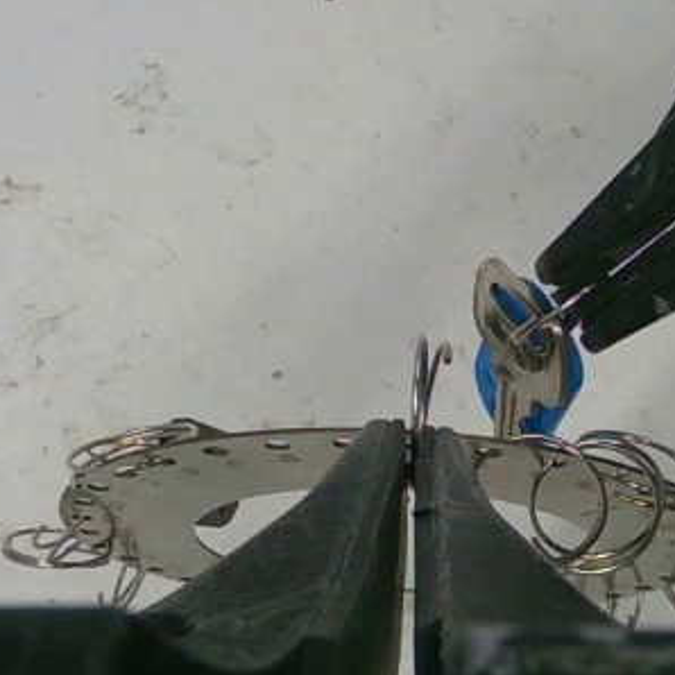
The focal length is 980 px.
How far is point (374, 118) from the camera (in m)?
0.430
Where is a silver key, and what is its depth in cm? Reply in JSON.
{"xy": [528, 359], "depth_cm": 15.6}
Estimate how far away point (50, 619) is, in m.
0.034
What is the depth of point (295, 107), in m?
0.424
